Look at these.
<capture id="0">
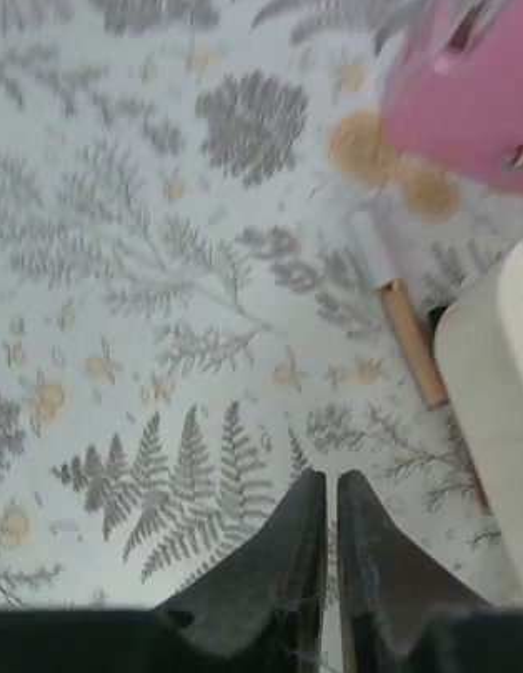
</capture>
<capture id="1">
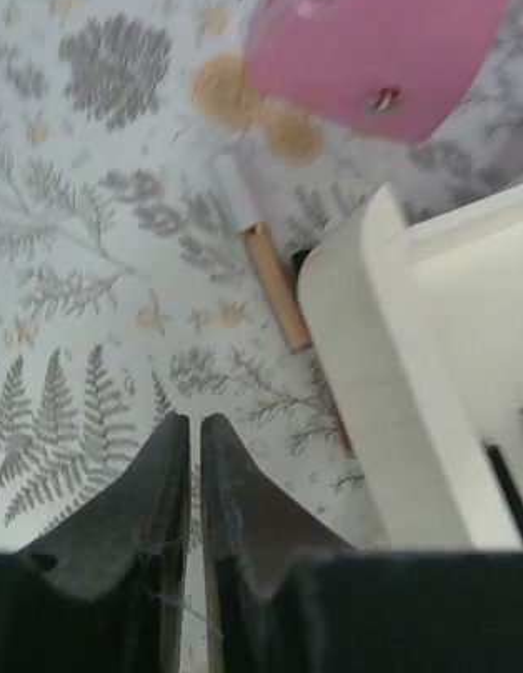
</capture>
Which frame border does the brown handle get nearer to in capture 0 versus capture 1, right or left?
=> right
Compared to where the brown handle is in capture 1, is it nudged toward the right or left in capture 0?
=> right
